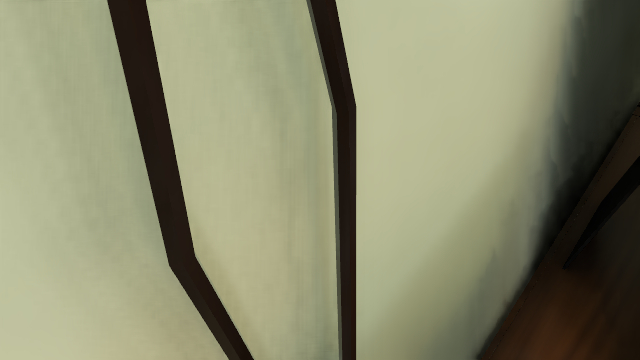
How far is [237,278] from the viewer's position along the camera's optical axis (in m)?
0.202

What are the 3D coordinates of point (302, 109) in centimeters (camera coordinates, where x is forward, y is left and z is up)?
(19.6, 0.6, 2.3)

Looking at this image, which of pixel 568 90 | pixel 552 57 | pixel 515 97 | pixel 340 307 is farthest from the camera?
pixel 568 90

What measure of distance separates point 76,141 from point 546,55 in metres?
0.338

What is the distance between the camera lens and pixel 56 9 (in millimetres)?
118

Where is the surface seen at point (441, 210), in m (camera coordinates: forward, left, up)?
(0.342, -0.068, -0.017)

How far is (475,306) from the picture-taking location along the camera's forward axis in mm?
496

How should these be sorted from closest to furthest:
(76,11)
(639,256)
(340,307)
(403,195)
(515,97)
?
(76,11) < (340,307) < (403,195) < (515,97) < (639,256)

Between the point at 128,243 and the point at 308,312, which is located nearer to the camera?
the point at 128,243

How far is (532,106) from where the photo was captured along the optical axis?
414 mm

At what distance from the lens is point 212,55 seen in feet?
0.510

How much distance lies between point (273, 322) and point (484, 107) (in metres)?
0.177

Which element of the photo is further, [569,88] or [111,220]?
[569,88]

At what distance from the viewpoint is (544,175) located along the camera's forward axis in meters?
0.524

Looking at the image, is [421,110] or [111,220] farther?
[421,110]

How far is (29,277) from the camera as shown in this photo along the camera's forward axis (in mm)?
135

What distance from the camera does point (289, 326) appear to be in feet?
0.803

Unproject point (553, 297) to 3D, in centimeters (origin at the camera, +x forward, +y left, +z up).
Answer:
(61.6, -23.5, -11.8)

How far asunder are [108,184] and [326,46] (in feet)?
0.206

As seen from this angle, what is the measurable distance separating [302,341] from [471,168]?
0.156 m

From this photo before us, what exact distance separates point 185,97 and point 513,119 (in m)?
0.284

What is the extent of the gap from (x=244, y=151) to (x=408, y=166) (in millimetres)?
120

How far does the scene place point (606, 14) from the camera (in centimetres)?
49.0
